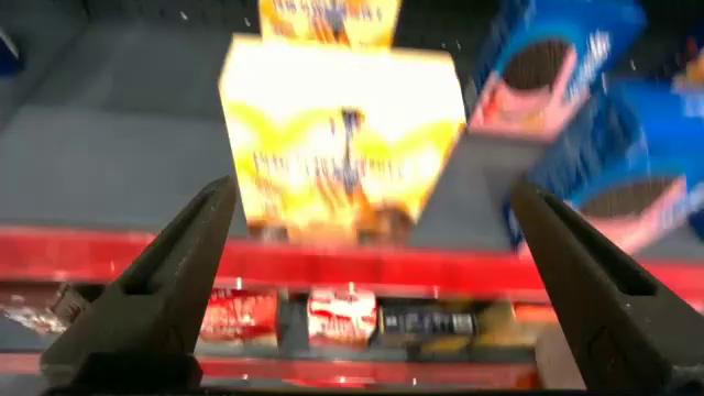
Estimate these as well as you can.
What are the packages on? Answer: Dark shelves with red edges
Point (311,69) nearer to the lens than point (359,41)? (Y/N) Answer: Y
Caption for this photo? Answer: A blurry view between two dark gripper fingers of colorful packages on dark shelving with red edges.
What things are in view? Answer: Yellow and white packages, blue and pink packages, smaller red and black wrapped items, dark shelves with red edges, and two dark gripper fingers.
